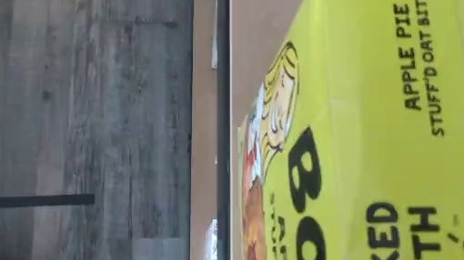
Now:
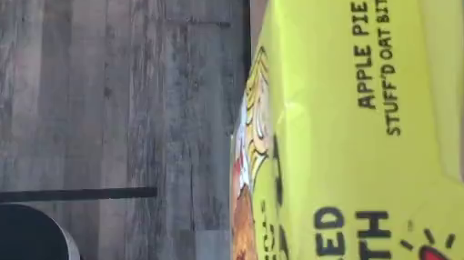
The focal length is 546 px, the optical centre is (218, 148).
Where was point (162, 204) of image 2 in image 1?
[99, 211]
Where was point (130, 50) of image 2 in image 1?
[72, 51]
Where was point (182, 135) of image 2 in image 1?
[123, 140]
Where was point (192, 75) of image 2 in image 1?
[135, 76]
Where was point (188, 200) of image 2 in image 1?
[127, 207]
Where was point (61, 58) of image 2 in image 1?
[0, 60]
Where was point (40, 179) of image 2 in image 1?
out of view
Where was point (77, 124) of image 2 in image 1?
[14, 128]
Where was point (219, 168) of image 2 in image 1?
[160, 174]
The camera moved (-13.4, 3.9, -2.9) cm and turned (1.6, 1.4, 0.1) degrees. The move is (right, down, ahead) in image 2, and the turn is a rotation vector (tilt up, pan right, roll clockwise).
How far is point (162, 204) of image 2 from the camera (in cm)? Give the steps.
In image 1: (99, 211)
Lens distortion: small
Corrected for the turn = (99, 211) rotated by (-1.6, -1.4, -0.1) degrees = (85, 227)
Disparity in x = 85 - 162 = -77 px
Pixels from centre = 85 - 218 = -133 px
Depth = (focal length * move right - pixels from centre * move ahead) / disparity = (546 * (-13.4) - (-133) * (-2.9)) / (-77) = (-7316.4 - 385.7) / (-77) = -7702.1 / (-77) = 100.0 cm
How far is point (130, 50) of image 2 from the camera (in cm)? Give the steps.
In image 1: (72, 51)
Lens distortion: small
Corrected for the turn = (72, 51) rotated by (-1.6, -1.4, -0.1) degrees = (58, 66)
Disparity in x = 58 - 130 = -72 px
Pixels from centre = 58 - 218 = -160 px
Depth = (focal length * move right - pixels from centre * move ahead) / disparity = (546 * (-13.4) - (-160) * (-2.9)) / (-72) = (-7316.4 - 464) / (-72) = -7780.4 / (-72) = 108.1 cm
